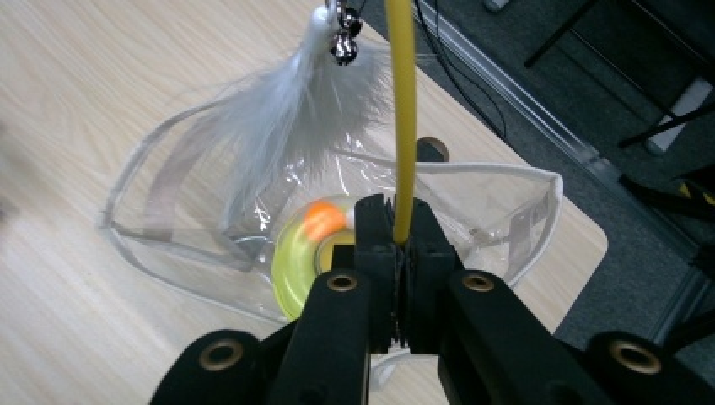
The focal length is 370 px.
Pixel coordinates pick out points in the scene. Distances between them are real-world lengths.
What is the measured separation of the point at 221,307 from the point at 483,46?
1256 millimetres

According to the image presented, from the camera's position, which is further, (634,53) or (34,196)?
(634,53)

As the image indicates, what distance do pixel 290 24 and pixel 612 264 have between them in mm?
1210

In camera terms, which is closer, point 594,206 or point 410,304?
point 410,304

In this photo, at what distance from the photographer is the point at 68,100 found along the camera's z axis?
1.373ft

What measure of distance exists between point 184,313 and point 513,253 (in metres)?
0.332

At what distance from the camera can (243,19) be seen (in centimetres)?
46.6

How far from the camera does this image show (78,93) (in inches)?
16.60

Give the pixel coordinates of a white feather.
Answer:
(287, 127)

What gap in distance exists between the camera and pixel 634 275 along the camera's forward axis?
115.6 centimetres

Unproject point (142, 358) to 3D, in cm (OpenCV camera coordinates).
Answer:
(-22.0, 16.0, 37.5)

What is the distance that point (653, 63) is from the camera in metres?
1.345

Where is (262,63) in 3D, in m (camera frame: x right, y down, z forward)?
(-0.117, -0.175, 0.457)

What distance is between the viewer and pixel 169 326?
0.384 meters

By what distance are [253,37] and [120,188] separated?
0.882ft

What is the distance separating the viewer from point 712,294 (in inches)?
46.10

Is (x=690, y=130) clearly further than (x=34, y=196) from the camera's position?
Yes

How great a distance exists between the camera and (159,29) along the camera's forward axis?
44.9 cm
